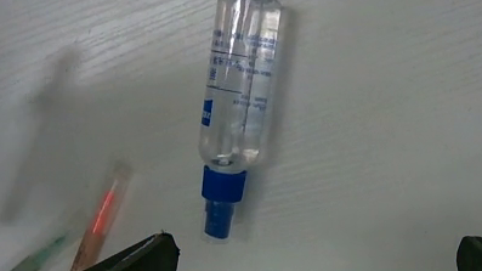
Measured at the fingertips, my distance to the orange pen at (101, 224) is 7.5 in.
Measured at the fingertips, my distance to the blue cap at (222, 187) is 4.4 in.
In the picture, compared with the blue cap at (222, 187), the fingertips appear lower.
